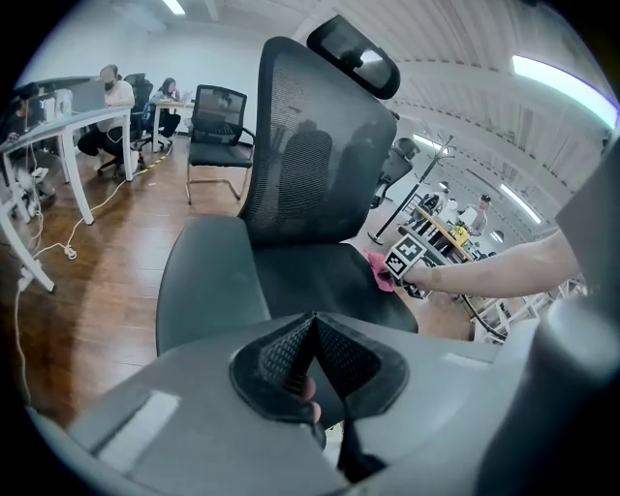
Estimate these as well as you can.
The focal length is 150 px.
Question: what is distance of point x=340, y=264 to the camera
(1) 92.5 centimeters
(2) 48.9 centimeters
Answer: 2

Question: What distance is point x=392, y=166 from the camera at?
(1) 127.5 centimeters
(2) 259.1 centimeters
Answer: 1

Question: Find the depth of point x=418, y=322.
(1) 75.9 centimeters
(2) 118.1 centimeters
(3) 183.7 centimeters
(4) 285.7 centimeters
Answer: 2

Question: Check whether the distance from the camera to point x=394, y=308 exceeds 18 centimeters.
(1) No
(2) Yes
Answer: 2

